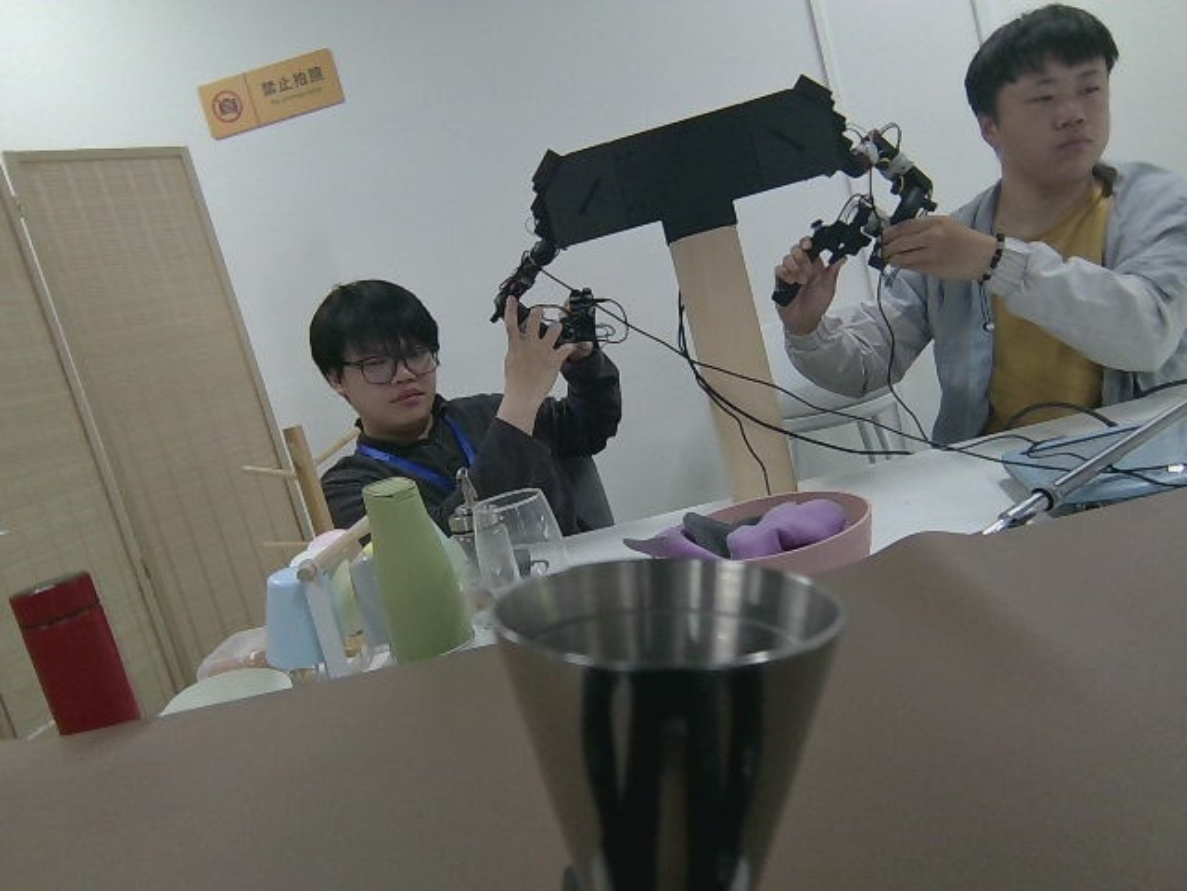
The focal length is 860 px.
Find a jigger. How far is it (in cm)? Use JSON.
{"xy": [668, 726], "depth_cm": 12.6}
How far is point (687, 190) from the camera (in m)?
1.172
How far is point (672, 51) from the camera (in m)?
2.375
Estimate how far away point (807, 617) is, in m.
0.159
